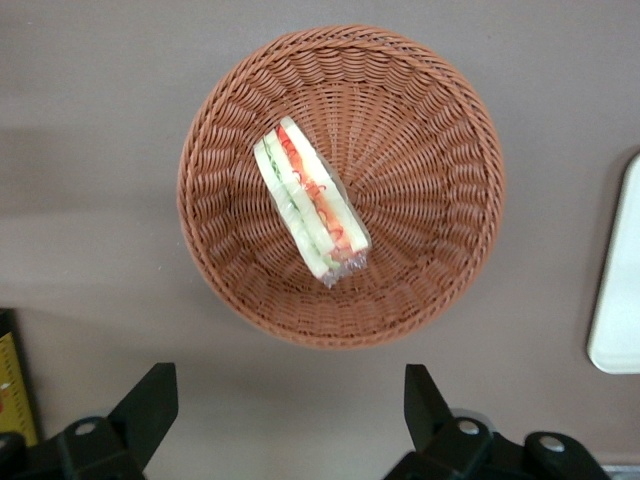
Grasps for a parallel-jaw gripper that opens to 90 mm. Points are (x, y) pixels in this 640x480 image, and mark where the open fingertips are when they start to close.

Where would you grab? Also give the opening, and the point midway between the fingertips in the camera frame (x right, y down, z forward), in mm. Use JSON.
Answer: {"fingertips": [[289, 252], [352, 190]], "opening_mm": 71, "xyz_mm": [-2, -18, 307]}

